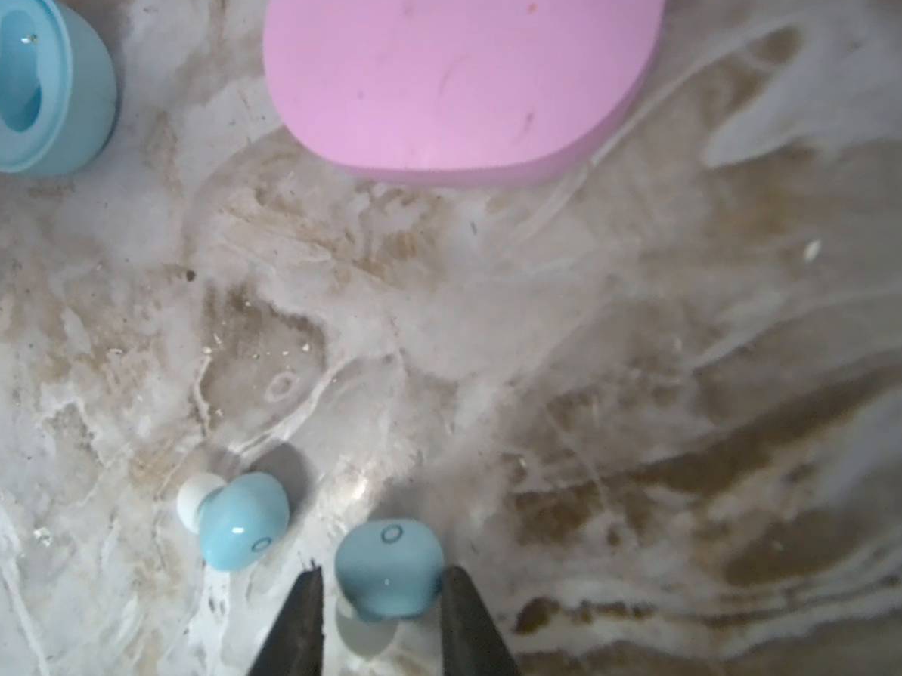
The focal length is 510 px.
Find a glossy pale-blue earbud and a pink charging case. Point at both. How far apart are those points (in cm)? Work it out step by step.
Glossy pale-blue earbud: pixel (239, 514), depth ~ 10.4 cm
Pink charging case: pixel (466, 4), depth ~ 7.0 cm
Gap across the image ~ 8.8 cm
Depth gap = 10.4 - 7.0 = 3.4 cm
Total distance = sqrt(gap across the image**2 + depth gap**2) = sqrt(8.8**2 + 3.4**2) = 9.4 cm
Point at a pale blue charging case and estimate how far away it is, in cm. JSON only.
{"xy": [12, 77], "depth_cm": 11.8}
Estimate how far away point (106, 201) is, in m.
0.131
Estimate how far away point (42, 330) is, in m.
0.141
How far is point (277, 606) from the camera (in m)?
0.117
